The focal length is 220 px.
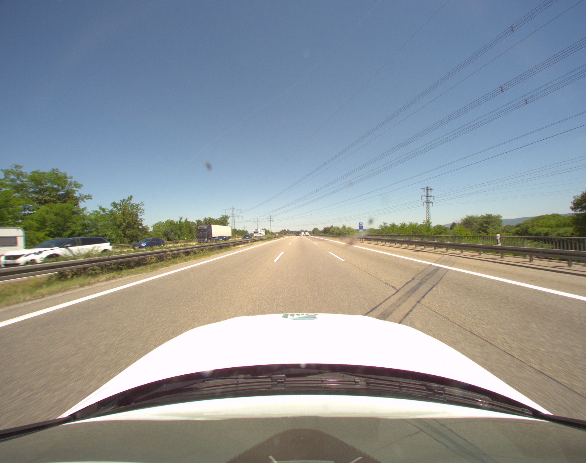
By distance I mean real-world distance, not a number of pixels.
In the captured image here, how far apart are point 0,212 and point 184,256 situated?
25589 mm

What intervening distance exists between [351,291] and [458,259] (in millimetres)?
8795

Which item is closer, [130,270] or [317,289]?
[317,289]

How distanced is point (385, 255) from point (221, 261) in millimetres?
9960

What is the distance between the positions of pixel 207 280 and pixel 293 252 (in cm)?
1042

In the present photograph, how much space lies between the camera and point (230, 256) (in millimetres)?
14767

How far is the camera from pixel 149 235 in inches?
1792

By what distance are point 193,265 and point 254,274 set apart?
4441 millimetres

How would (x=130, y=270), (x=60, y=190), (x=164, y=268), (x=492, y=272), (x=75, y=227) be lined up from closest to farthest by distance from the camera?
(x=492, y=272) → (x=130, y=270) → (x=164, y=268) → (x=75, y=227) → (x=60, y=190)

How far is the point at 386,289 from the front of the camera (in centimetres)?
564

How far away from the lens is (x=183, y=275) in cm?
808

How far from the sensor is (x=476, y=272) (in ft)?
26.4

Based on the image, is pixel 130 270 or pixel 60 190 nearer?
pixel 130 270

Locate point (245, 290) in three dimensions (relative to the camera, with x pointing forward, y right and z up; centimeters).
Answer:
(582, -137, -157)

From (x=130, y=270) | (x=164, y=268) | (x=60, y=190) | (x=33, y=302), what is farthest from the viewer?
(x=60, y=190)

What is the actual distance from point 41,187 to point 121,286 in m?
41.7

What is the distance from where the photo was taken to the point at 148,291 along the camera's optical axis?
5919 mm

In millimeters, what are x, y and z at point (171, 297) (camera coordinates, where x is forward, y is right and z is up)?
(5415, -3108, -1632)

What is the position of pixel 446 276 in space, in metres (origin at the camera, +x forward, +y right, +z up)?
(7.21, 4.91, -1.51)

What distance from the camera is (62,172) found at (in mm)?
32310

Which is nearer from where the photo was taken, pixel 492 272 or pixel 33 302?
pixel 33 302

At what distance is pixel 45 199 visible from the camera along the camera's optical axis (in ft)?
97.2

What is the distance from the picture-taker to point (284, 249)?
20.3 meters
